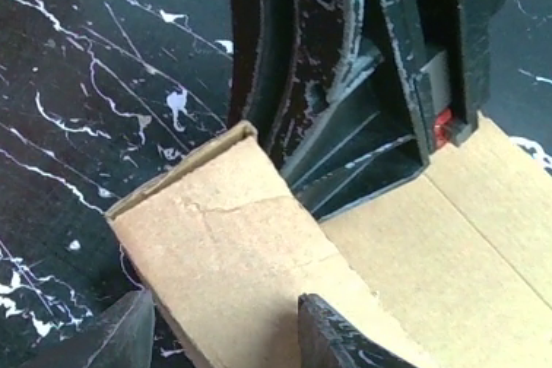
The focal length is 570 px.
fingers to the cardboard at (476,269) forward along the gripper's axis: 7.1 cm
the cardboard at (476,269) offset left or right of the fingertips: 11.2 cm to the right
